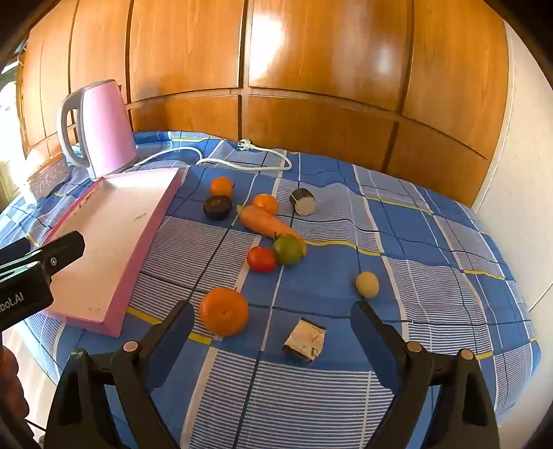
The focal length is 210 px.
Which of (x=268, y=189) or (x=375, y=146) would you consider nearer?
(x=268, y=189)

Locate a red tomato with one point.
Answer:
(262, 259)

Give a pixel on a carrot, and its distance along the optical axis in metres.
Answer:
(266, 221), 0.256 metres

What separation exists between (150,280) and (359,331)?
0.200m

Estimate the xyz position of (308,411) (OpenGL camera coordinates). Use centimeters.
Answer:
(2.7, -12.7, -11.9)

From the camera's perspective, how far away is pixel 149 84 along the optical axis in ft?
1.333

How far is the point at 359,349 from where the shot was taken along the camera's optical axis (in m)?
0.158

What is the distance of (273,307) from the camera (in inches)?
7.44

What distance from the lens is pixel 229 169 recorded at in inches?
14.69

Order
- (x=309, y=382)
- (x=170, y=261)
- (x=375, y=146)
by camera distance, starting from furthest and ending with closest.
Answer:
(x=375, y=146)
(x=170, y=261)
(x=309, y=382)

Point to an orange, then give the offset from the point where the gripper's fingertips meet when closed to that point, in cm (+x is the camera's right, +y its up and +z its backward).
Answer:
[225, 312], offset (-3.6, -1.7, -2.3)

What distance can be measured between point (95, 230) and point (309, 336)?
1.053ft

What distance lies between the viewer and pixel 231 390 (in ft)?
0.422

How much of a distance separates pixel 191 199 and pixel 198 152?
0.212 m

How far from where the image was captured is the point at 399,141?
1.395ft

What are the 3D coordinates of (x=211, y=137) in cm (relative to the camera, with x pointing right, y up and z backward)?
(-15.5, 26.7, -48.7)

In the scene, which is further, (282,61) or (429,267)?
(282,61)

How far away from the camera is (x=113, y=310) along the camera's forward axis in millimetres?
140

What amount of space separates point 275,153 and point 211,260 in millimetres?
328

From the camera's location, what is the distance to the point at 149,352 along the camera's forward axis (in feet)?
0.202
